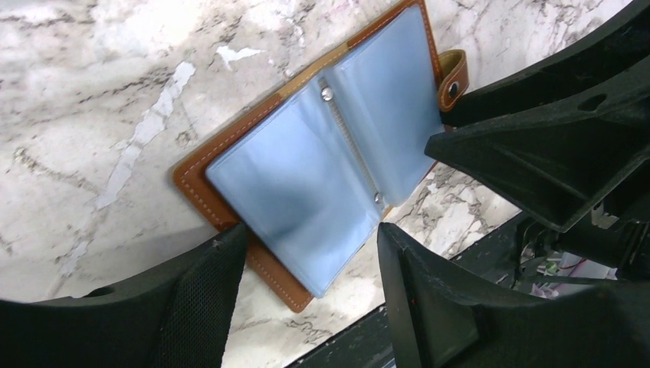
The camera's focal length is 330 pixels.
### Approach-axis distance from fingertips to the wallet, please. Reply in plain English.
The axial distance from the jaws to the wallet is 1.1 inches.

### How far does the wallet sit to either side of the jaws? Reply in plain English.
The left-right offset of the wallet with respect to the end effector is 0.1 inches left.

